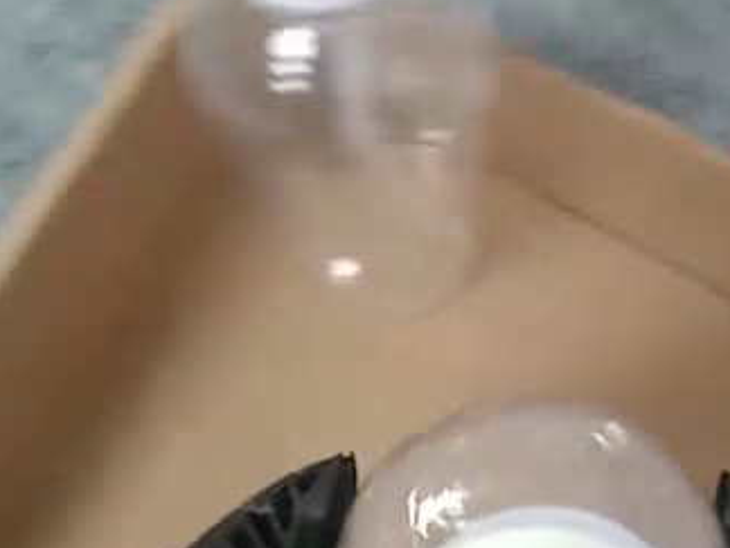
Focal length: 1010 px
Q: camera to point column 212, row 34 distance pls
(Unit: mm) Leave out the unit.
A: 130
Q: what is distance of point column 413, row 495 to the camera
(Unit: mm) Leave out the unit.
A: 112
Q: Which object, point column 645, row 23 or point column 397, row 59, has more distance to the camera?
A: point column 645, row 23
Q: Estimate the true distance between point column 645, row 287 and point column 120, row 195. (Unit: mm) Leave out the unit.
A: 112
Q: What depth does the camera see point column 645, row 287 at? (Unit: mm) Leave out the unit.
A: 222
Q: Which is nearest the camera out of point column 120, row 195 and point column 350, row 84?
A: point column 350, row 84
